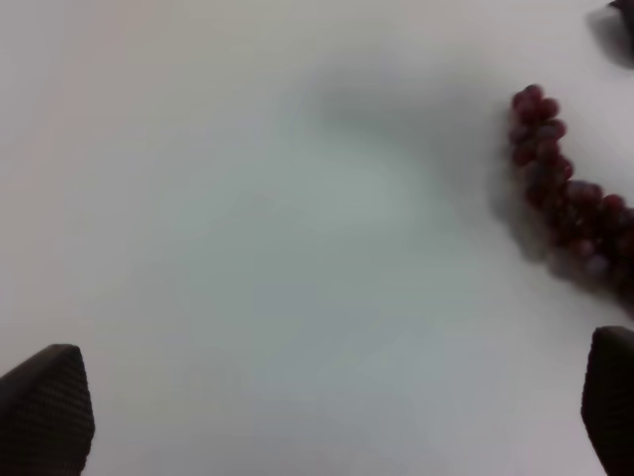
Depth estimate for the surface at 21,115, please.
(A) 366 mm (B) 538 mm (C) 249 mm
B
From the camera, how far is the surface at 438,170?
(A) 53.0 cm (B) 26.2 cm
A
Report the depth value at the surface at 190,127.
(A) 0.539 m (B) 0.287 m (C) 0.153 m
A
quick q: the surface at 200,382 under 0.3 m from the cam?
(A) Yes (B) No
B
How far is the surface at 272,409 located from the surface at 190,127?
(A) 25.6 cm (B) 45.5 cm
A
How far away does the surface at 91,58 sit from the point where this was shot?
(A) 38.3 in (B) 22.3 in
B
